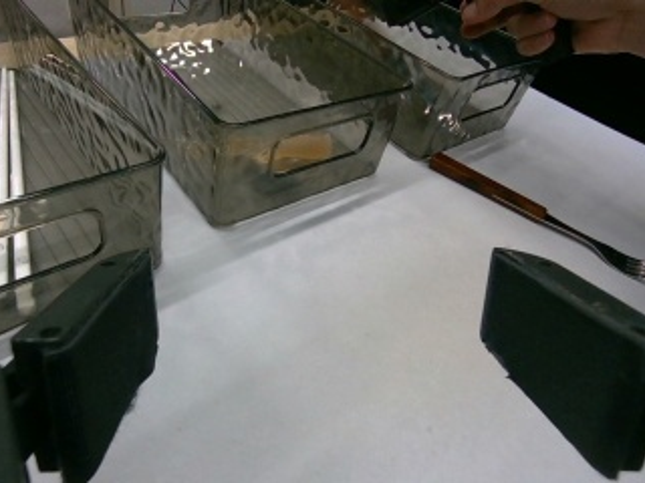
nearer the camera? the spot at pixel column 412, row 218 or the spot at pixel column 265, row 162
spot at pixel column 265, row 162
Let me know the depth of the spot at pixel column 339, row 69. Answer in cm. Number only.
35.0
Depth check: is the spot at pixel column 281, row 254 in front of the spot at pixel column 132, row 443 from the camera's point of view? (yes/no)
no
